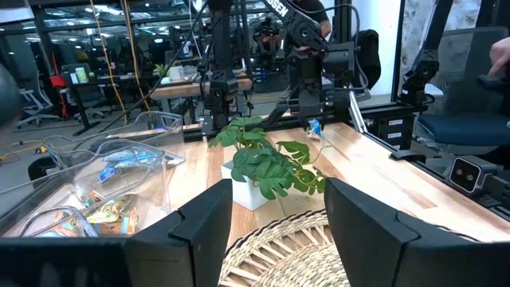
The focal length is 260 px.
fingertips to the potted sprig located at 266,171, forward component along the gripper's axis only? Answer in millimeters. Return JSON.
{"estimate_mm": 205}
